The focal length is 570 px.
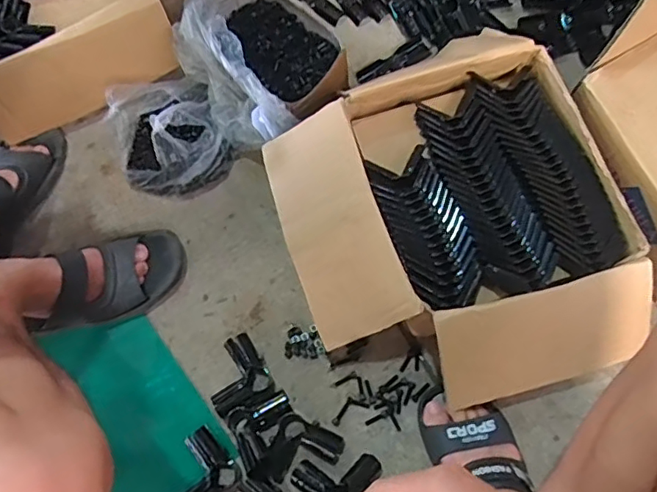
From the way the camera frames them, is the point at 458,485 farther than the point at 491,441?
No

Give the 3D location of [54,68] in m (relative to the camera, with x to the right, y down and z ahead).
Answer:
(-0.380, -0.246, 0.784)

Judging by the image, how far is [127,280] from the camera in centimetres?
75.6

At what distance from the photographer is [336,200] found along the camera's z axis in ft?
2.30

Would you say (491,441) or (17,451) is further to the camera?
(491,441)

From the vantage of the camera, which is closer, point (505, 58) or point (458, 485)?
point (458, 485)

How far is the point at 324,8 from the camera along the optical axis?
3.076ft

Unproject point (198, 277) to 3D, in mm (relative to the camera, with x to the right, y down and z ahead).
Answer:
(-185, 45, 801)

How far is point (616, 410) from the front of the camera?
45.8 centimetres

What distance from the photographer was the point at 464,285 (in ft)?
2.19

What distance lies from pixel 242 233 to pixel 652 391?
0.56m

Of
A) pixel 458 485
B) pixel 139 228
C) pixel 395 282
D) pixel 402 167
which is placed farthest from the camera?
pixel 139 228

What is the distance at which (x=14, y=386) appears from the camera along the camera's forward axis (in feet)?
1.50

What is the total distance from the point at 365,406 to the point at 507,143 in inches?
15.28

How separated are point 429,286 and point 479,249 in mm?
80

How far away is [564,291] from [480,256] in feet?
0.35

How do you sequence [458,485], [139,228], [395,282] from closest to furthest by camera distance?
[458,485] < [395,282] < [139,228]

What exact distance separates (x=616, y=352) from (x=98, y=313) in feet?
2.18

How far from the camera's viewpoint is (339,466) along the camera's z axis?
712 mm

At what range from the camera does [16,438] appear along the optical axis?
392 millimetres

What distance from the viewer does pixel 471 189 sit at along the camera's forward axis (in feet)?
2.33

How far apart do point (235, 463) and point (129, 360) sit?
0.32 m

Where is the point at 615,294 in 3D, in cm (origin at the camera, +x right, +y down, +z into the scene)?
(32.8, 5.6, 64.6)
